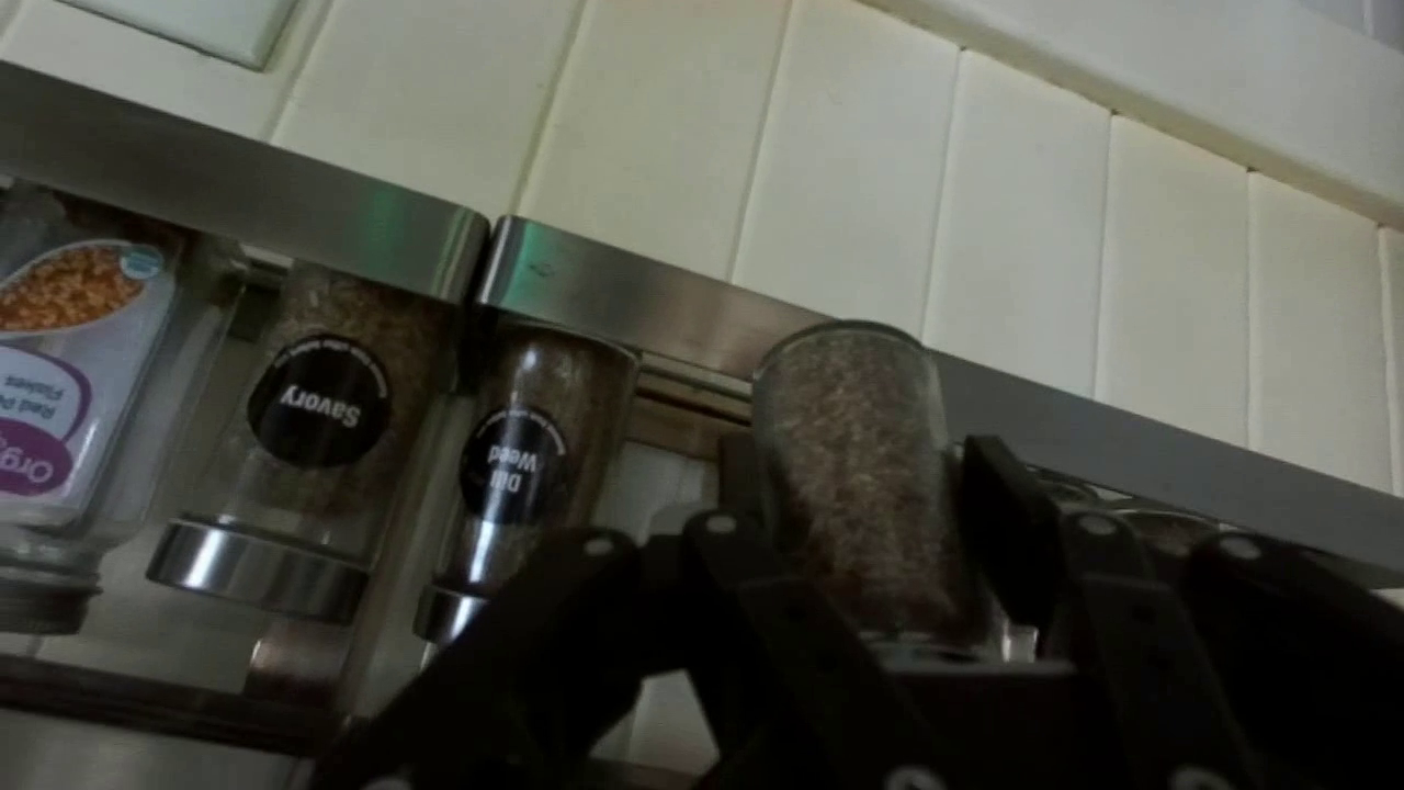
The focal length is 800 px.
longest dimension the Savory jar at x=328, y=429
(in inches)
3.0 inches
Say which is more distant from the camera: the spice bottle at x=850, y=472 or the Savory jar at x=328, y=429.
the Savory jar
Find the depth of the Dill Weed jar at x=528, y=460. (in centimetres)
21.4 centimetres
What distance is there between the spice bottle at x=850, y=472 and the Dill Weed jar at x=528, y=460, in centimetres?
9.7 centimetres
